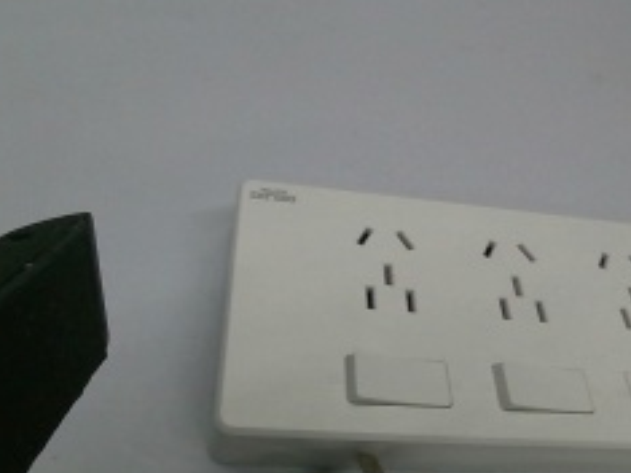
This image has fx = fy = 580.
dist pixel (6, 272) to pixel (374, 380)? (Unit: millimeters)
roughly 109 mm
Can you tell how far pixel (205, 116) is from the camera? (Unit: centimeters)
Pixel (205, 116) sits about 25.1 cm away.
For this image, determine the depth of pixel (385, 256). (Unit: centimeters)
19.0 cm, roughly.
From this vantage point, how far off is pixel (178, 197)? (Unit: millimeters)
Close to 224 mm.
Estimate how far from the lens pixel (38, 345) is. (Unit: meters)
Close to 0.075 m.
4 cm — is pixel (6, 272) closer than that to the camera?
no
